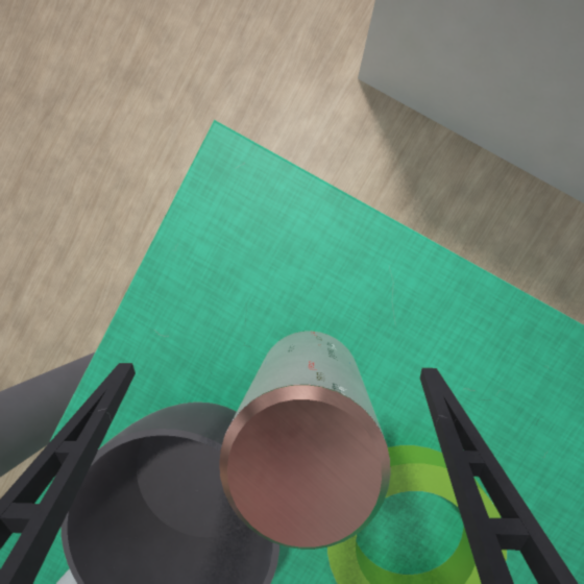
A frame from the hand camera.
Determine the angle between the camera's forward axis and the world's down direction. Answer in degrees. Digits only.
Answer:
6
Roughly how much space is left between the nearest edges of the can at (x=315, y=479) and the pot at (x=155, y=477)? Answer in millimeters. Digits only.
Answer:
8
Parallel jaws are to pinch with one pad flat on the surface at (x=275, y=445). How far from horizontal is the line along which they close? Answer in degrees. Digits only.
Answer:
90
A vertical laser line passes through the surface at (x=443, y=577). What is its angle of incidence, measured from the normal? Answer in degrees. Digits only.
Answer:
90
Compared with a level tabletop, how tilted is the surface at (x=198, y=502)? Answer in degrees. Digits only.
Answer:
0
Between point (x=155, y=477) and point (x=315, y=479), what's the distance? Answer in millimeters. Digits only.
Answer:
179
